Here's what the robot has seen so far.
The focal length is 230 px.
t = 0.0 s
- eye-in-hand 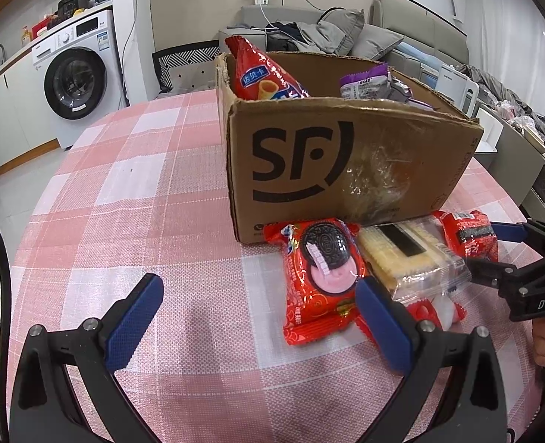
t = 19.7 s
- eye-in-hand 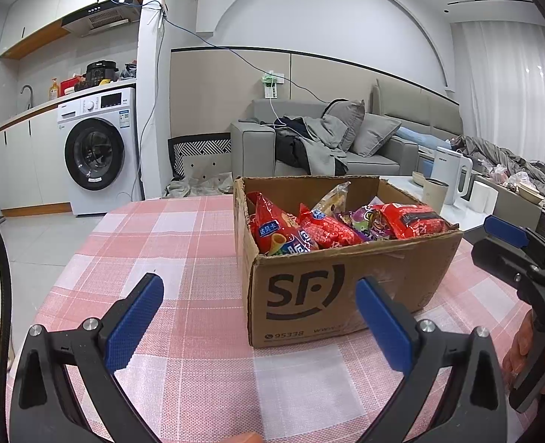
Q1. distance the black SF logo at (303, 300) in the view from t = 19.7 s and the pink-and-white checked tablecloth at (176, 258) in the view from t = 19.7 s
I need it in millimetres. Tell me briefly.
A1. I get 211 millimeters.

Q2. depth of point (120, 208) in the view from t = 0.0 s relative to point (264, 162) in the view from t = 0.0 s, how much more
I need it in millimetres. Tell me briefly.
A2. 73 millimeters more distance.

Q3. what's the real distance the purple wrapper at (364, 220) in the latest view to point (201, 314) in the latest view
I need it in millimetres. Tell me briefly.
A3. That's roughly 192 millimeters.

